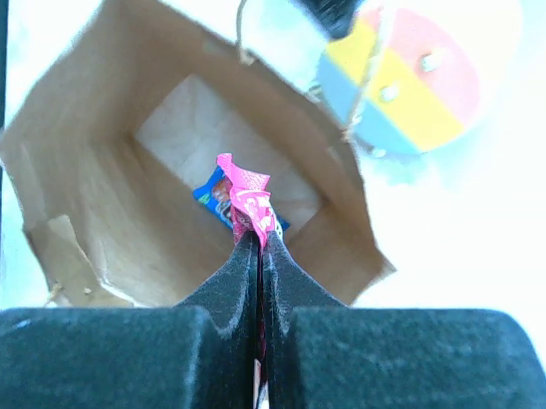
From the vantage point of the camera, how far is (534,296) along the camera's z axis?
0.62m

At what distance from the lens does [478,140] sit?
69.1 centimetres

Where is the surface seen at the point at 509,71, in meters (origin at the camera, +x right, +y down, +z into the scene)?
(0.388, -0.219, 0.640)

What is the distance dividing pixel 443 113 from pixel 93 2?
0.52 metres

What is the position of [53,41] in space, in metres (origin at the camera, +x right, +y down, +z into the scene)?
(-0.294, -0.219, 0.506)

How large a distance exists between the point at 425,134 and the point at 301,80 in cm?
22.9

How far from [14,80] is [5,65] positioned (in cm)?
2.1

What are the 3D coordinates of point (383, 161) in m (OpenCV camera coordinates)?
(0.196, -0.077, 0.701)

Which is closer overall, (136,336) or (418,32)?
(136,336)

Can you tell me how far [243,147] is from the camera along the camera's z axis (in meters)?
0.56

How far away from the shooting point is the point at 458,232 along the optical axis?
0.73 metres

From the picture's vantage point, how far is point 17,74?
1.560 feet

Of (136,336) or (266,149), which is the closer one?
(136,336)

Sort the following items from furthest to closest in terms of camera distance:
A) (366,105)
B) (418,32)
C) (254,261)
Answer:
(366,105) > (418,32) > (254,261)

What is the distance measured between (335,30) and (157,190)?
32.3 cm

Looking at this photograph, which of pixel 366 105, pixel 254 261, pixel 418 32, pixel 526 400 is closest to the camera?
pixel 526 400

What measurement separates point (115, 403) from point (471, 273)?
779mm

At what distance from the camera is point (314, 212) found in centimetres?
57.9

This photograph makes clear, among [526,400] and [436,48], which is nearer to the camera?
[526,400]

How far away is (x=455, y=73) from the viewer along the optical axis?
0.49 metres

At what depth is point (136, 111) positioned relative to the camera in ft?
1.52

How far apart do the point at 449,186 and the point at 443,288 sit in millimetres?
192

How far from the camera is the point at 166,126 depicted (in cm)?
52.4
